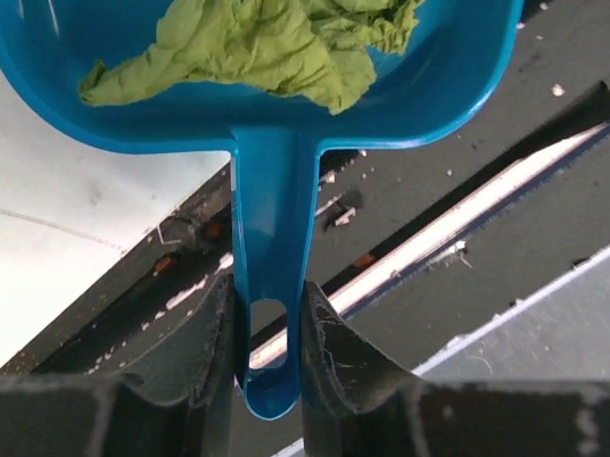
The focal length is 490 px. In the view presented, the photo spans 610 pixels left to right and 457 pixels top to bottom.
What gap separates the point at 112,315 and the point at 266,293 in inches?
3.68

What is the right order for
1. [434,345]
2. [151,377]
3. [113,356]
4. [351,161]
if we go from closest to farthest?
1. [151,377]
2. [351,161]
3. [113,356]
4. [434,345]

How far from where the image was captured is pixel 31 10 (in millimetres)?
104

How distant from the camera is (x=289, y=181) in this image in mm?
121

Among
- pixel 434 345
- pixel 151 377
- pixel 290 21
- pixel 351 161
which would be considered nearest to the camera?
pixel 151 377

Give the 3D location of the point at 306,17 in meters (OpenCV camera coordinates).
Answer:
(0.000, -0.046, 0.107)

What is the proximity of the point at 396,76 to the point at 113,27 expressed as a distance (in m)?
0.074

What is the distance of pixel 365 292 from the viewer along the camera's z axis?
207 millimetres

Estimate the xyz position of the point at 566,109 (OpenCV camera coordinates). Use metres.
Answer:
(0.091, -0.042, 0.176)

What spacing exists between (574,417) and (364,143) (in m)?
0.091

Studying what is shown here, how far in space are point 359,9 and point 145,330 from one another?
145 mm

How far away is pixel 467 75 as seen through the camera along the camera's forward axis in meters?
0.124

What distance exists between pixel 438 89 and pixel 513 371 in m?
0.193

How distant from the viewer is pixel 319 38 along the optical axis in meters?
0.108

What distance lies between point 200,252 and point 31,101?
9.3 centimetres

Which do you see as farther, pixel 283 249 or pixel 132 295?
pixel 132 295

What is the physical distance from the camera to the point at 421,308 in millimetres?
218

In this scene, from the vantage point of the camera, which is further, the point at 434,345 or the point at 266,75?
the point at 434,345

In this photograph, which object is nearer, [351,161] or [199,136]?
[199,136]

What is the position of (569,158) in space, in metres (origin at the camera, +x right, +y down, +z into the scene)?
(0.098, -0.026, 0.186)

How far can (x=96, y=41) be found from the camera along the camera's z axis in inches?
4.53

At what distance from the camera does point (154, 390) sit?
0.067 metres

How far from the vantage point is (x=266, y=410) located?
13.1 centimetres
